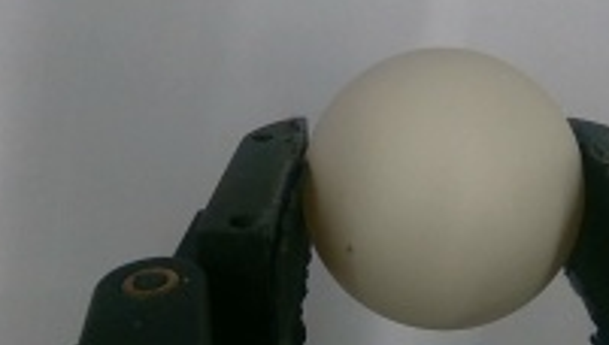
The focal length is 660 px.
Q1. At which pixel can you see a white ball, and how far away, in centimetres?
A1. (x=440, y=186), 7.4 centimeters

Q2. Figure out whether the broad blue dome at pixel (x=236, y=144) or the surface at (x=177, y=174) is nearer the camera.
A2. Not visible

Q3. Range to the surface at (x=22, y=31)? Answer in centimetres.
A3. 19.9

